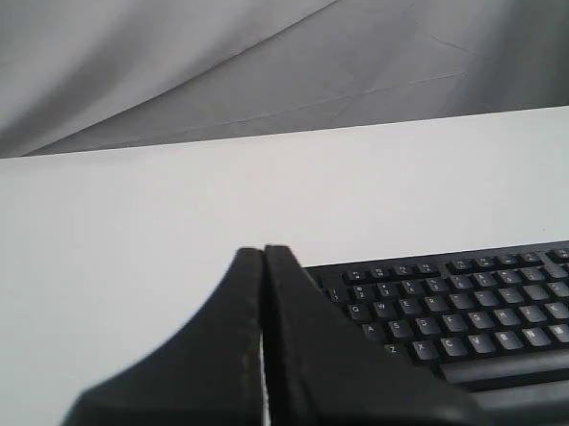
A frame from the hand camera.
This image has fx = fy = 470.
Input: In the photo, does the keyboard located at <476, 317> appear to the left of the hand? (Y/N)
Output: N
Input: How much more must the gripper move forward for its fingers to be level with the keyboard located at <476, 317>? Give it in centimeters. Reply in plain English.
Output: To be level with the keyboard located at <476, 317>, the gripper must still advance 17.7cm.
Input: on the wrist cam picture how far up or down is the keyboard located at <476, 317> from where the fingers aim
Give it in centimeters. Reply in plain English.
Output: In the tool frame, the up-or-down offset from the tool line to the keyboard located at <476, 317> is 14.0cm down.
